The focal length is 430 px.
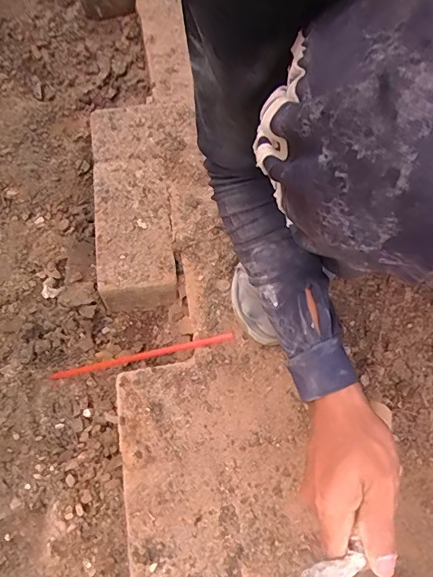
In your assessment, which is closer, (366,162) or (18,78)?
(366,162)

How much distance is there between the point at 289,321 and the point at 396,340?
9.26 inches

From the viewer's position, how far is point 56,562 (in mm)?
482

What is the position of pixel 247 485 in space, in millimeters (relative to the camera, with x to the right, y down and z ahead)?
(33, 211, 454)

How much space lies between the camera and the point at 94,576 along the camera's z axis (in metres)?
0.479

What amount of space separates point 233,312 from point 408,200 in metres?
0.395

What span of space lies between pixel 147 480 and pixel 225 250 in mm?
297

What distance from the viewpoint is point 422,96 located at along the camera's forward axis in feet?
0.448

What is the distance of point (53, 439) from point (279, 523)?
0.299 m

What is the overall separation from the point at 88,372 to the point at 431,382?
1.408 feet

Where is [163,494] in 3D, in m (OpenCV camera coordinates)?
(-0.056, 0.218, 0.446)

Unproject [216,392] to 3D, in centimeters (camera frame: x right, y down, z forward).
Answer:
(0.0, 12.1, 49.6)

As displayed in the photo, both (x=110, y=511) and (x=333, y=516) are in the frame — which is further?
(x=110, y=511)

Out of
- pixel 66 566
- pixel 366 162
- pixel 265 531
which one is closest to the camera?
pixel 366 162

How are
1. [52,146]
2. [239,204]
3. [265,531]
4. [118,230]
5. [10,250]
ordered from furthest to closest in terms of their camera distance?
[52,146] → [10,250] → [118,230] → [265,531] → [239,204]

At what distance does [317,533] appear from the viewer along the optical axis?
0.432 meters

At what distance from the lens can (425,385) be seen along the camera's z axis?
0.503 m

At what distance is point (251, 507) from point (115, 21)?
0.888m

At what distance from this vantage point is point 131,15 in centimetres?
86.7

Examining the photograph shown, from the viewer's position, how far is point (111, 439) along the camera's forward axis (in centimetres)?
53.6

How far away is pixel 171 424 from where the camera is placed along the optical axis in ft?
1.576

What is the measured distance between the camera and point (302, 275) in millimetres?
362

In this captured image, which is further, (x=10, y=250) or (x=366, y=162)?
(x=10, y=250)
